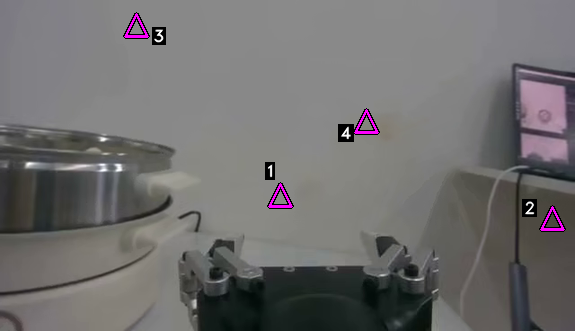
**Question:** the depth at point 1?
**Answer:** 750 mm

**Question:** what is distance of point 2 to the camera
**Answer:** 472 mm

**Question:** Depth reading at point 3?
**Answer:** 681 mm

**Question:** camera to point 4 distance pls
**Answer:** 742 mm

